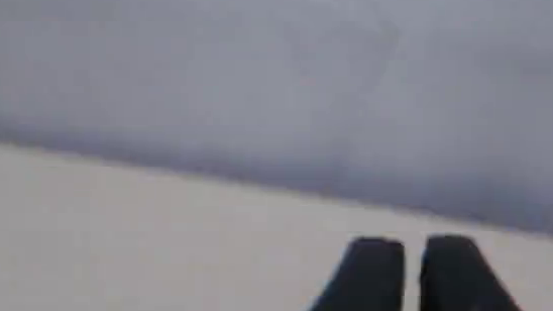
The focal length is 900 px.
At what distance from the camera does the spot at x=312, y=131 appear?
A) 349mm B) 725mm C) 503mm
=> B
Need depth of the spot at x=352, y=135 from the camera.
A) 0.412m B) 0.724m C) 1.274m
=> B
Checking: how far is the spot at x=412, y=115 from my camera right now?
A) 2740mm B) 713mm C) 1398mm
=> B
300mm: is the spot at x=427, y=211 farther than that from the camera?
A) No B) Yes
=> B
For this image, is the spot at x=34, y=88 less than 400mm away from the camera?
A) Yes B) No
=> B
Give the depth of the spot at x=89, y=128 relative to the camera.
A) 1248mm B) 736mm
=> B
